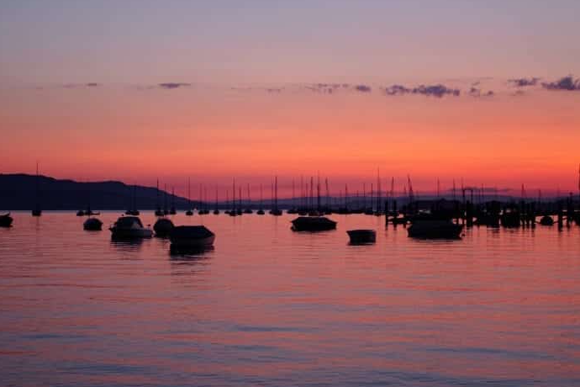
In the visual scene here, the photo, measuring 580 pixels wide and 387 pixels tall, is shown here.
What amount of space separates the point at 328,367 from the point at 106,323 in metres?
11.3

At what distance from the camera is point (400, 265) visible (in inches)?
2343

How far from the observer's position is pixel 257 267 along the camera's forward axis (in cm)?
5768

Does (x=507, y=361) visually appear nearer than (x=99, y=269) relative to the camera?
Yes

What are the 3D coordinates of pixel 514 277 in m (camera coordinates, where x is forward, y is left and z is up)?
(48.93, -14.03, -5.25)

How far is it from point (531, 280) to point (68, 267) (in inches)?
1268

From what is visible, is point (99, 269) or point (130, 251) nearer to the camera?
point (99, 269)

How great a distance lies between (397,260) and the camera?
6531cm

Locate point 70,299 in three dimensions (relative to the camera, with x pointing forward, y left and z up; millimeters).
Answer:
(37113, 10648, -5119)

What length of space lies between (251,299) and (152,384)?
17862 mm

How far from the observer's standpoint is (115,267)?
56.2m

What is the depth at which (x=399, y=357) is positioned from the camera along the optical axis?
2303 cm

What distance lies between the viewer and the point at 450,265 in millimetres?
58497

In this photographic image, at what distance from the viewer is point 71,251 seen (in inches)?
3014

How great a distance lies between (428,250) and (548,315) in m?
48.5

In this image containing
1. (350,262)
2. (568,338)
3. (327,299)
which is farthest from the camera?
(350,262)

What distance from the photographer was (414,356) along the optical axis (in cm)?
2312

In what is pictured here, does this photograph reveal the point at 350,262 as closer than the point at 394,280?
No

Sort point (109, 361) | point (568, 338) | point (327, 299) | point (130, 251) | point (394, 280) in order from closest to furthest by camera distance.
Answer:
point (109, 361)
point (568, 338)
point (327, 299)
point (394, 280)
point (130, 251)

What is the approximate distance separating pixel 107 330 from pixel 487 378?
550 inches

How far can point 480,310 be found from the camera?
3332cm

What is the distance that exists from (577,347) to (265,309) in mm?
13543

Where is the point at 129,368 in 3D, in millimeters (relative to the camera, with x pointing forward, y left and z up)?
(21352, 4473, -4874)
